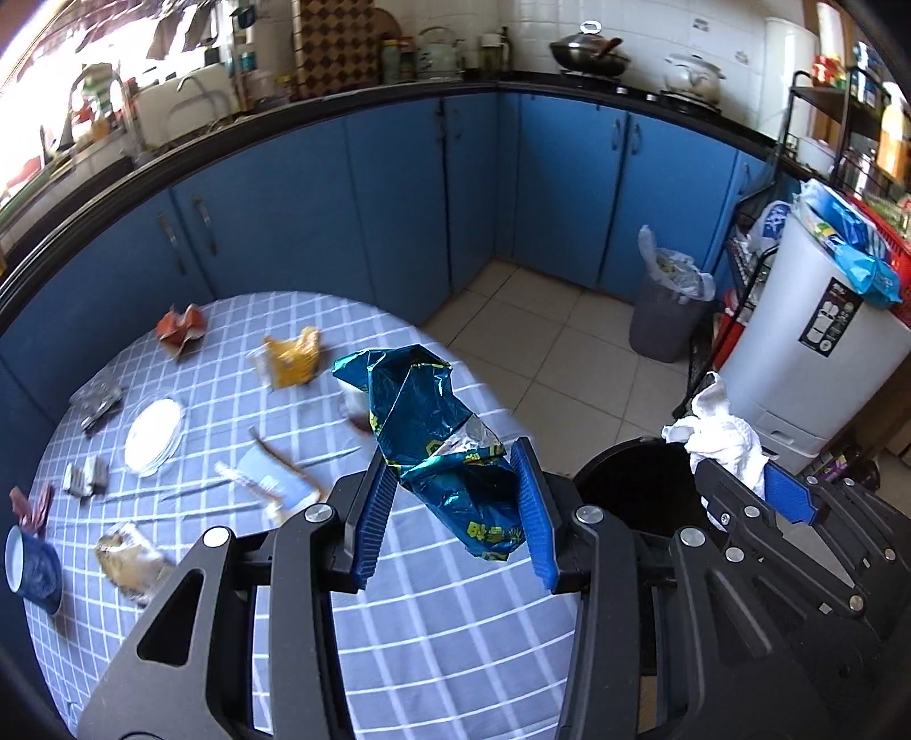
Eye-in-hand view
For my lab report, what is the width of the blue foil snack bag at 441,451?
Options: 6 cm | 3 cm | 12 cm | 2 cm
3 cm
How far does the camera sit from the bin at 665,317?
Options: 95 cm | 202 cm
95 cm
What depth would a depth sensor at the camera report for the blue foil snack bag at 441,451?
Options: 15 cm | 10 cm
10 cm
